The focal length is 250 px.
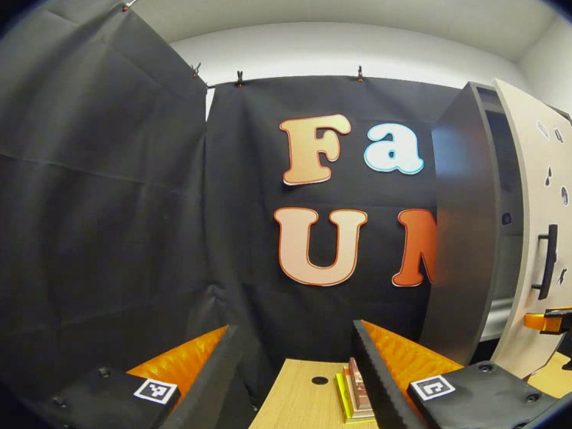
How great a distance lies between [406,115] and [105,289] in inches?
47.03

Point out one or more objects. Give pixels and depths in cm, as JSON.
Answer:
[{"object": "tall dark grey cabinet", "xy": [459, 228], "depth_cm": 50.9}]

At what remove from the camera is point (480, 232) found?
403mm

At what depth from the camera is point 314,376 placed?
67.3cm

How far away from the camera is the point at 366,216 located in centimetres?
81.9

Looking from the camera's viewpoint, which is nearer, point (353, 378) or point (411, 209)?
point (353, 378)

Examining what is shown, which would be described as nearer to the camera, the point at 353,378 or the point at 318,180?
the point at 353,378

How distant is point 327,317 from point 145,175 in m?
0.82

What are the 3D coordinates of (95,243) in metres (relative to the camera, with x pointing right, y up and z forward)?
(-0.438, -0.076, 0.437)

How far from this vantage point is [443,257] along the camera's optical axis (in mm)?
594

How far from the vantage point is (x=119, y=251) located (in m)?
0.51

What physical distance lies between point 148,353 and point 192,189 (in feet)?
2.07

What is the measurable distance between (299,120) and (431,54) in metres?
1.21

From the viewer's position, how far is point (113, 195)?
49.8 centimetres

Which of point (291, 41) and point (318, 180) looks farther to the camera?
point (291, 41)

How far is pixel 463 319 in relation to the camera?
406 mm

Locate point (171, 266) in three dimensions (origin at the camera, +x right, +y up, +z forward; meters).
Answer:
(-0.352, -0.182, 0.681)

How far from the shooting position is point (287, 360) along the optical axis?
0.79 m
